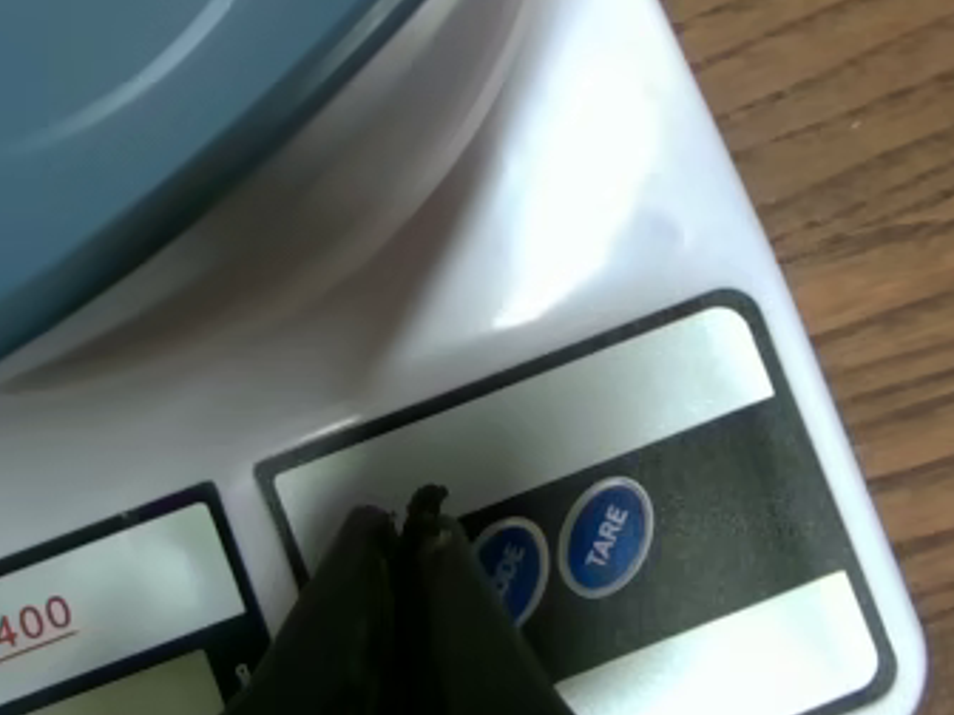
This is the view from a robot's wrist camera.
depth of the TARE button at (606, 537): 117 mm
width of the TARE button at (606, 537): 11 mm
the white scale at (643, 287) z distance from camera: 120 mm
